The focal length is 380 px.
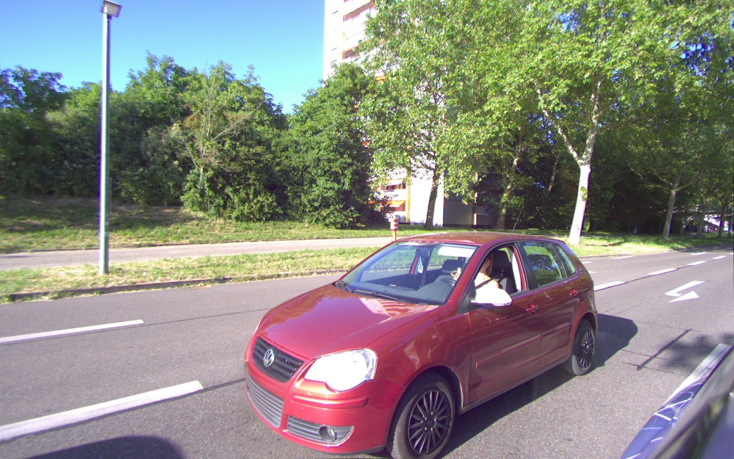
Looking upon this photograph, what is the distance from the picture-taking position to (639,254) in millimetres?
20797

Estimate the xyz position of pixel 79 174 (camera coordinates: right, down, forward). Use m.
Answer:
(-13.18, -2.28, 17.71)

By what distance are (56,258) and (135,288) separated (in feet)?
16.7

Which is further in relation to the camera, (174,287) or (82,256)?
(82,256)

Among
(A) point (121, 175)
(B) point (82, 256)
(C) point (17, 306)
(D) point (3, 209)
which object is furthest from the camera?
(A) point (121, 175)

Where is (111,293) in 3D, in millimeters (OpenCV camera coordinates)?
(-5220, 1376, 7888)

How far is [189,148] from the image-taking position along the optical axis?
19.1m

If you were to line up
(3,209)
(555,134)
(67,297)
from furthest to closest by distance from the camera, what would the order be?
(555,134)
(3,209)
(67,297)

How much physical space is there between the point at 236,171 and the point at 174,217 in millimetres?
4476

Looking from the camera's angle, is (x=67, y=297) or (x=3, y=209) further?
(x=3, y=209)

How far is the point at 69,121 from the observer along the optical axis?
20.4 m

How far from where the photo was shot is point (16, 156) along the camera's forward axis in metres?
16.5

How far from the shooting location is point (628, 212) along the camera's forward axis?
4837 centimetres

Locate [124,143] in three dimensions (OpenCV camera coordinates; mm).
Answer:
(-11924, -3935, 19048)

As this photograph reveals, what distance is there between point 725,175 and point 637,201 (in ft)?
27.7

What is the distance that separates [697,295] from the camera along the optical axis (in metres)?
8.61

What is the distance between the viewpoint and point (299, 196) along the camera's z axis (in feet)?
72.5

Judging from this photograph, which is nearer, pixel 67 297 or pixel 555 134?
pixel 67 297

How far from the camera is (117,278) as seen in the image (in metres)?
8.70

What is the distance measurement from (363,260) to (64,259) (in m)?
11.6

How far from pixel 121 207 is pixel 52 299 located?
1195 cm

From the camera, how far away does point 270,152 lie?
2226 cm

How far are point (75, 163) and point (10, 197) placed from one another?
2.80 m
